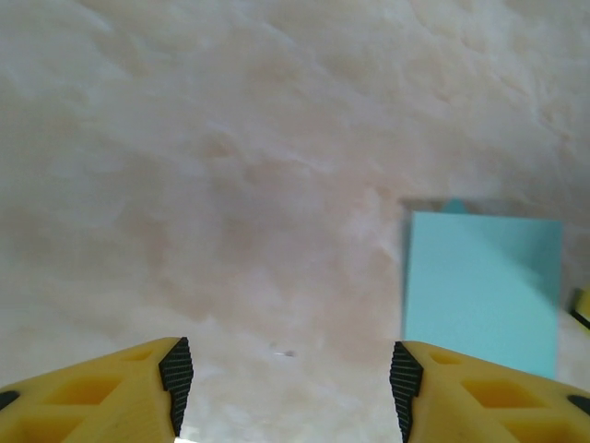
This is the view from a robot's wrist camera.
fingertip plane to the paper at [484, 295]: 112 mm.
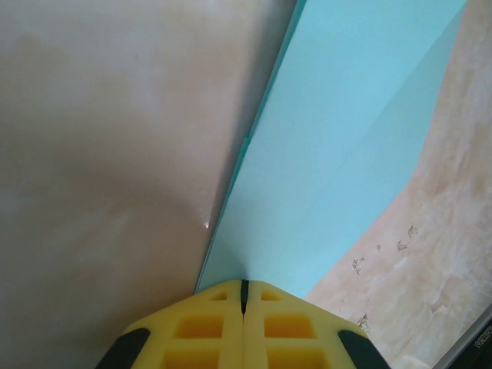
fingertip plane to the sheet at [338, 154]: 28 mm.
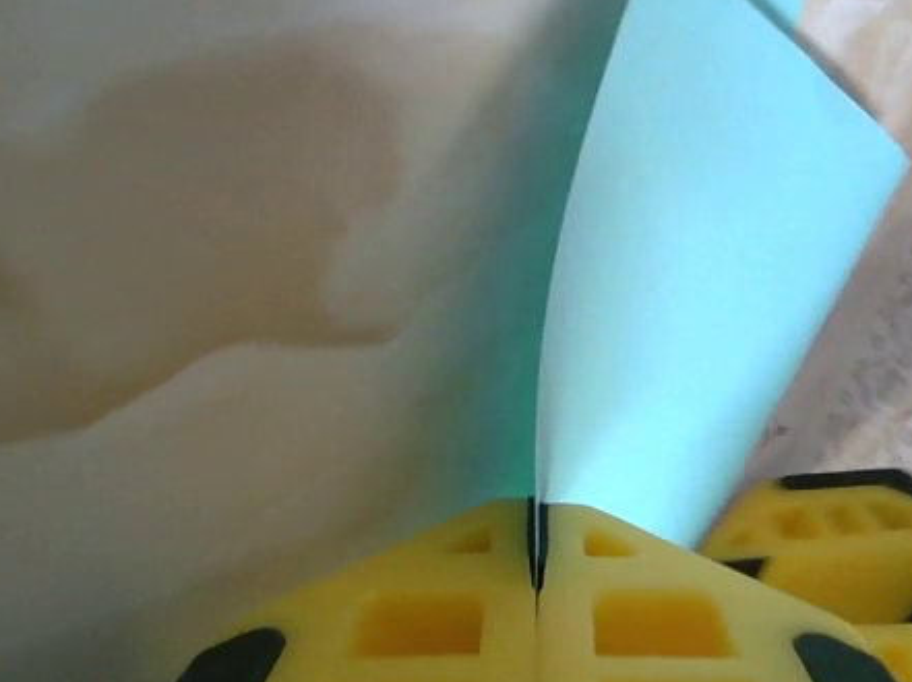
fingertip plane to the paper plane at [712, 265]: 35 mm.
